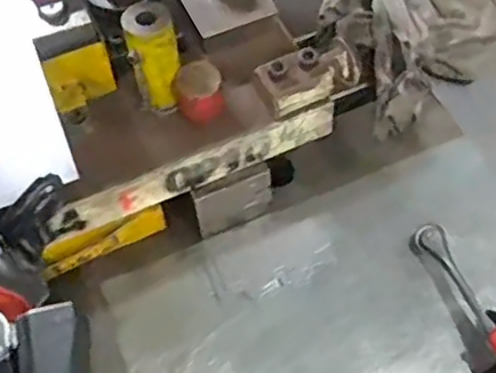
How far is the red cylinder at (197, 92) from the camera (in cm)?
59.0
